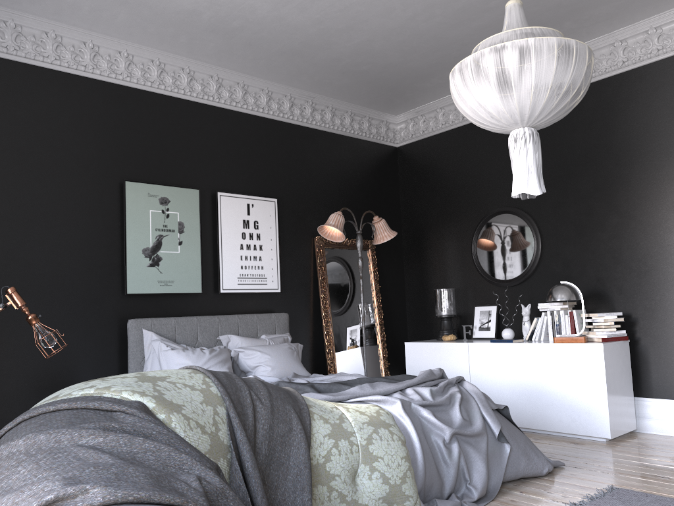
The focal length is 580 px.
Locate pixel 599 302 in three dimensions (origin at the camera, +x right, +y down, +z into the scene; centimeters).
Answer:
(267, 39, 594)

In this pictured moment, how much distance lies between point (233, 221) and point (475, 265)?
2.93m

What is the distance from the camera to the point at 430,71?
6.52m

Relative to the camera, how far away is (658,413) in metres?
5.48

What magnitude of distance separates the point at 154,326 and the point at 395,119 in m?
4.41

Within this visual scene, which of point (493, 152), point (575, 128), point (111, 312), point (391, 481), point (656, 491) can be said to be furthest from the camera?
point (493, 152)

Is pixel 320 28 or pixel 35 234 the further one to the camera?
pixel 320 28

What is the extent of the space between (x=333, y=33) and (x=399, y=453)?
4.68 meters

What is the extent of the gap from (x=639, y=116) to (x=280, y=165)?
3.75 meters

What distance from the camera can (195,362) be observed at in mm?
5048

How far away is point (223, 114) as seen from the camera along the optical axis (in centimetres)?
628

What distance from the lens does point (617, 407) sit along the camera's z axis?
17.4ft

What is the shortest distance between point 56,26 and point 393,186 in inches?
175

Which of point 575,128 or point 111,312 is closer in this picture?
point 111,312

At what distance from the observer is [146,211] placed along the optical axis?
5.55 m

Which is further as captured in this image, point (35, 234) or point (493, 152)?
point (493, 152)

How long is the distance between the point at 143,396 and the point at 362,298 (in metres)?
5.35

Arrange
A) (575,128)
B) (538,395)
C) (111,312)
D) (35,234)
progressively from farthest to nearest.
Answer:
(575,128), (538,395), (111,312), (35,234)

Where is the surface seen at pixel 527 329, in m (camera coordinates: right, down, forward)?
(2.01, 0.68, 6.16)

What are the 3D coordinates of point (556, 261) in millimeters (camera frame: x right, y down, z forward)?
(2368, -30, 6296)

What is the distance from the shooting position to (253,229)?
20.8 ft

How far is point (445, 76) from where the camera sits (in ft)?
22.0

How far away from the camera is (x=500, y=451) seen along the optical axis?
4.09 metres
